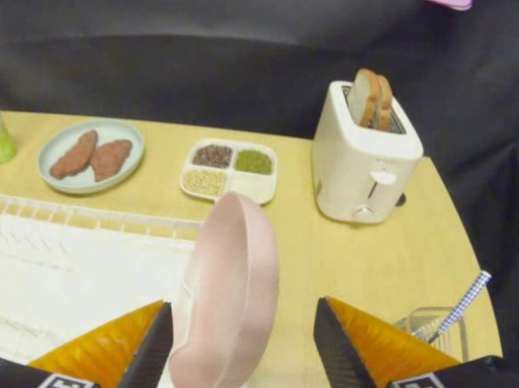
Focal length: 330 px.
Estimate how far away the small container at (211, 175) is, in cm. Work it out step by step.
Physical span ≈ 15.9 cm
Edge pixels: (183, 165), (276, 176)
Apparent span = √((276 − 183)² + (176 − 165)²) = 94 px
Depth = focal length × physical span / apparent span = 330 × 15.9 / 94 = 55.8 cm
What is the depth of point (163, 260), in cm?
40.5
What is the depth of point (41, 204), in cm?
38.8
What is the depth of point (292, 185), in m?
0.55
